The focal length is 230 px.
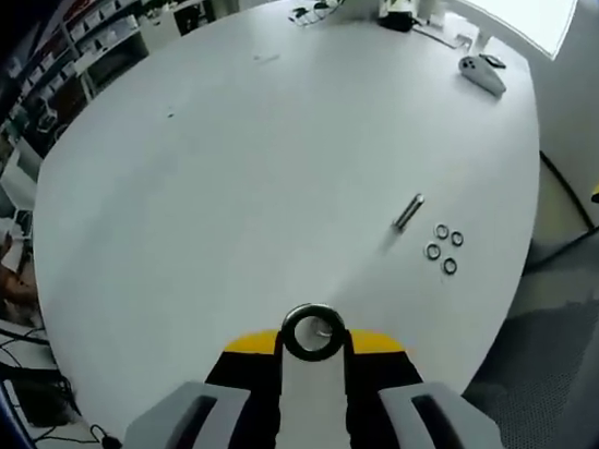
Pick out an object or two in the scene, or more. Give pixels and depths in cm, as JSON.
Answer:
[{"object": "small pin", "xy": [409, 213], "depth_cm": 20.2}, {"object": "washer", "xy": [310, 331], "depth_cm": 20.1}]

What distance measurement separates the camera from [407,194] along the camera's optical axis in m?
0.251

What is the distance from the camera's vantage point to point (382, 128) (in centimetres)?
29.6

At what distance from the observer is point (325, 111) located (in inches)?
12.39

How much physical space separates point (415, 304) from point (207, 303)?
0.212 metres

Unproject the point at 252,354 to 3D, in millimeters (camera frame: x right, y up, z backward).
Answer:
(-21, -56, -87)

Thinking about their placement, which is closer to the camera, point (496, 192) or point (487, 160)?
point (496, 192)

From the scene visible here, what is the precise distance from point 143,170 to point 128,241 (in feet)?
0.392

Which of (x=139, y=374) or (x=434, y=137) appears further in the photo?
(x=434, y=137)

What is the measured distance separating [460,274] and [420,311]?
67mm

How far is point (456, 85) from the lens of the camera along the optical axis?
35.5 centimetres

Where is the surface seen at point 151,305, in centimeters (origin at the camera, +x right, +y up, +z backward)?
(-17.6, -9.4, -21.9)

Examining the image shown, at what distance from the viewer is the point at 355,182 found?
26.1 centimetres

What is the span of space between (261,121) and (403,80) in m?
0.289

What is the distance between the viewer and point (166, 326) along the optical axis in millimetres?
209

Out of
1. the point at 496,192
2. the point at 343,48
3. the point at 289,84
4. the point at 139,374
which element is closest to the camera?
the point at 139,374

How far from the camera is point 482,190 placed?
0.247 metres

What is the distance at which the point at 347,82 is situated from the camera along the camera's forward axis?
348 mm
